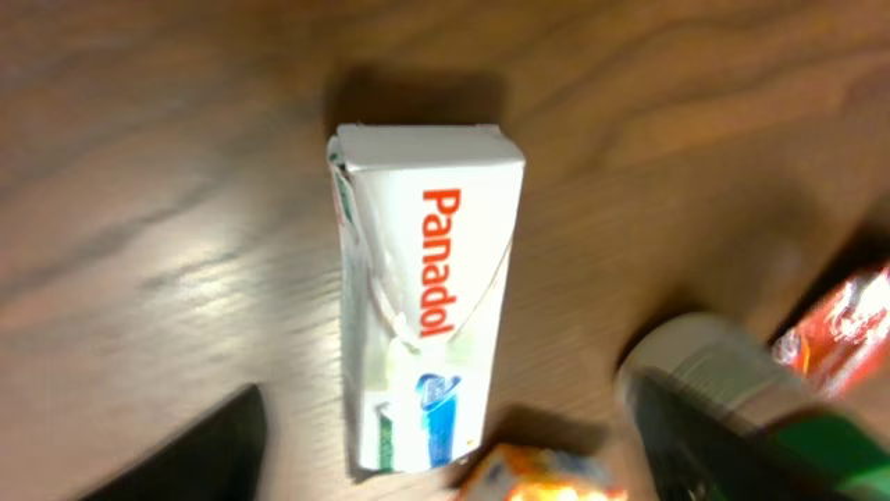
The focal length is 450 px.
Q: What is the two-direction offset between the gripper axis and the white Panadol box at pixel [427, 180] (inches)?
A: 0.1 inches left / 1.6 inches up.
Q: Advance the TCP 3 inches along its approach direction: would it remain short of the white Panadol box?
A: No.
